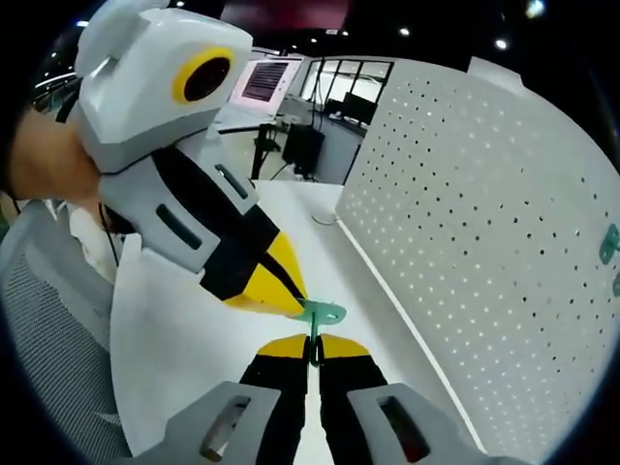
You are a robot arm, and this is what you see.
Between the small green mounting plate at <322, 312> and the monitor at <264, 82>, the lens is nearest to the small green mounting plate.
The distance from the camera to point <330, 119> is 2156 millimeters.
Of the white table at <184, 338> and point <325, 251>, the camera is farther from point <325, 251>.
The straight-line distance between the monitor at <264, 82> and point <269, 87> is 41 millimeters.
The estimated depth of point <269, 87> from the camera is 531 millimeters.
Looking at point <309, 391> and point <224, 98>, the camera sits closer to point <224, 98>.
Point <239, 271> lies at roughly 93 millimeters from the camera.
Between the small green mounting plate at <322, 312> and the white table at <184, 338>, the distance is 172 millimeters.
